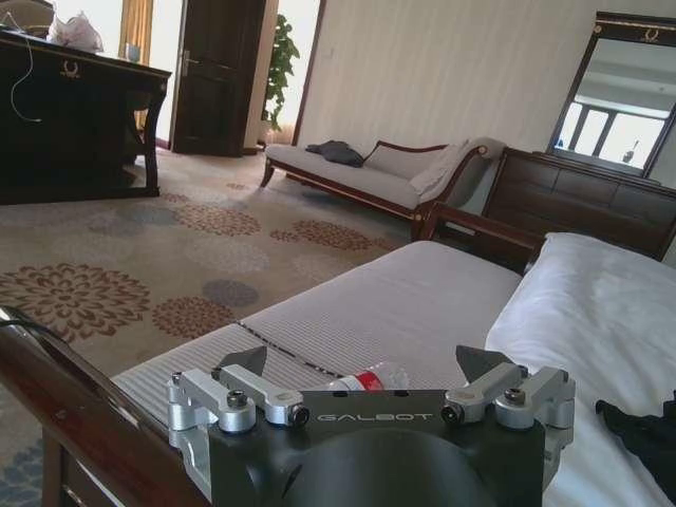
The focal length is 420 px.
the spot at pixel column 208, row 211 vs the spot at pixel column 480, row 134 closest: the spot at pixel column 208, row 211
the spot at pixel column 118, row 128 distance from lens: 8.5 ft
the spot at pixel column 614, row 486 depth from viewpoint: 1.2 ft
3D dist the spot at pixel column 480, row 134 to the spot at pixel column 484, row 262: 7.3 ft
distance from the spot at pixel column 614, row 486 to the spot at pixel column 208, row 211: 8.7 ft
